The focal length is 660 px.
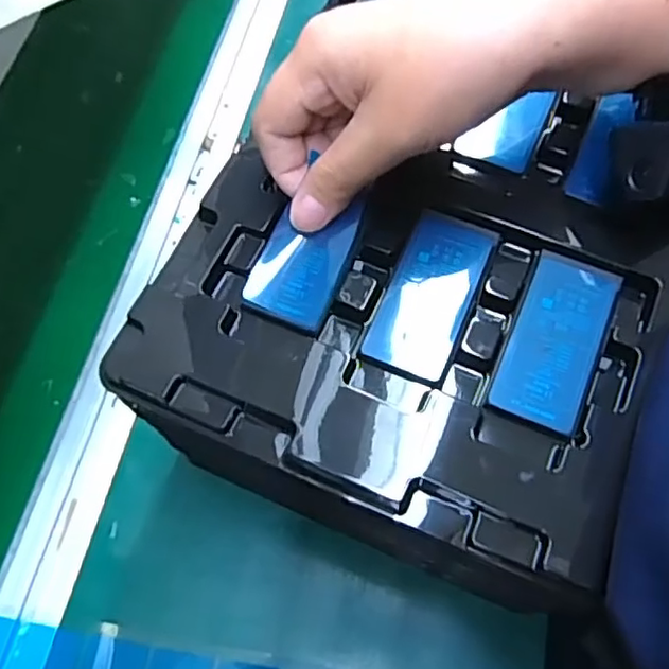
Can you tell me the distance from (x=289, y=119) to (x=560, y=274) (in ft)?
0.428

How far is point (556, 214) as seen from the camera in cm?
29.4

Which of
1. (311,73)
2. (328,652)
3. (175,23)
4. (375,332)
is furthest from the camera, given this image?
(175,23)

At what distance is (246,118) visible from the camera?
1.741 feet

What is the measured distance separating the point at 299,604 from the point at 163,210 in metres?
0.289

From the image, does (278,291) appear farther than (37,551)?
No

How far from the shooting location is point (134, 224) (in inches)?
19.04

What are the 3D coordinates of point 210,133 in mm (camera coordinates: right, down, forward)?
(-97, -158, 527)

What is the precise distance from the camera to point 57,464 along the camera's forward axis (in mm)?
420

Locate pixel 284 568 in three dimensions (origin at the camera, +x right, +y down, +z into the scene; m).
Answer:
(-0.028, 0.134, 0.383)

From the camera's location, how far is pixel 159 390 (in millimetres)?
266

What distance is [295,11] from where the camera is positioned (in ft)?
1.869

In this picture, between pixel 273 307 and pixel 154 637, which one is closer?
pixel 273 307

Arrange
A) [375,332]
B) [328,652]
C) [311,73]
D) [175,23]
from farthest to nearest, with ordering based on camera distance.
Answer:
[175,23] → [328,652] → [375,332] → [311,73]

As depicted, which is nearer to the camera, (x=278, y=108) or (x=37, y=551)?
(x=278, y=108)

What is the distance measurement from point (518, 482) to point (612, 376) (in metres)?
0.061

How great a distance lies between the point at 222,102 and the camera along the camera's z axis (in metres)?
0.538

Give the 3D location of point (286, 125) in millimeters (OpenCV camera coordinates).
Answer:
(-19, -83, 264)

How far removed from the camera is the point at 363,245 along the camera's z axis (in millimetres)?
292

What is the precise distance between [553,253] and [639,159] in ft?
0.171

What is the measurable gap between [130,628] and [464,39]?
1.097 feet

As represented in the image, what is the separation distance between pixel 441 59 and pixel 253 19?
40.8 cm

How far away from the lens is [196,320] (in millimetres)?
278
